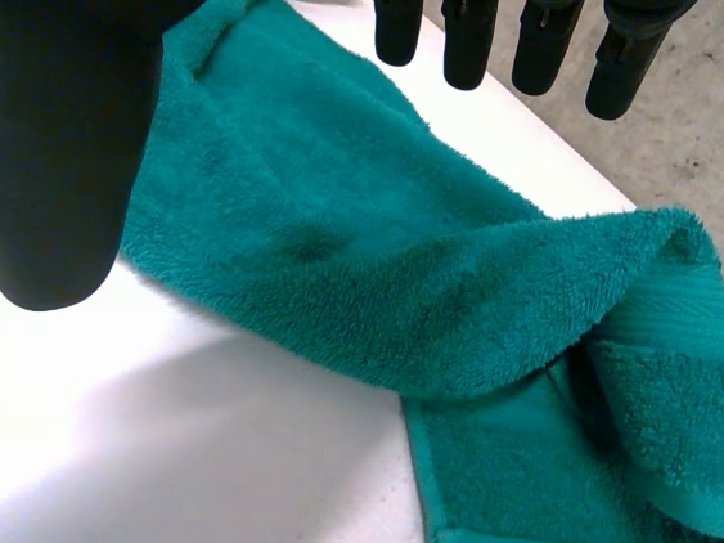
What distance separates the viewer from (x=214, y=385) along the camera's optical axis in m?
0.18

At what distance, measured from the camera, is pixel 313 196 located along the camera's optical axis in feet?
0.90

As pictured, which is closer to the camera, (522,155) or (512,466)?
(512,466)

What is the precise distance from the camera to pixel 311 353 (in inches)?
7.72

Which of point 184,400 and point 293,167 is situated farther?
point 293,167

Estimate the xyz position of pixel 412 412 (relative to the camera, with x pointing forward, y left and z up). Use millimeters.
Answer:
(208, -21, -58)

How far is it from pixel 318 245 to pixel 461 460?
10.9 cm

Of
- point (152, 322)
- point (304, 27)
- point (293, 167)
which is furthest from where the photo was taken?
point (304, 27)

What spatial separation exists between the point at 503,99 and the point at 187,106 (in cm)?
49.9

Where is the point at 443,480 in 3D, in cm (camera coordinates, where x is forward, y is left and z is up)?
(19.4, -3.1, -8.0)

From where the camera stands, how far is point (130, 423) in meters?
0.16

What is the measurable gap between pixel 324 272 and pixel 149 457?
86 millimetres

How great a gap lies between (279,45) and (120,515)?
0.29m

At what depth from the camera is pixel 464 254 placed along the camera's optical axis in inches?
9.02

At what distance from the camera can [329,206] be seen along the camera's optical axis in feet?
0.90

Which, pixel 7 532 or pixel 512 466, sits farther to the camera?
pixel 512 466

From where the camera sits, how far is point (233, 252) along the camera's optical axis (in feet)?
0.66

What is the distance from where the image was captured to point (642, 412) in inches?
8.27

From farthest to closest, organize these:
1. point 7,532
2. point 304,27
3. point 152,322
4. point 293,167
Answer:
point 304,27 → point 293,167 → point 152,322 → point 7,532

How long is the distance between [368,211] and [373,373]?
0.11 meters

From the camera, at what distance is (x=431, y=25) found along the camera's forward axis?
0.71m

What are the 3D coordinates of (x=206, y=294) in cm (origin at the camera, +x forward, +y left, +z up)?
(18.6, 5.7, -0.8)

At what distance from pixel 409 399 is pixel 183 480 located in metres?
0.09
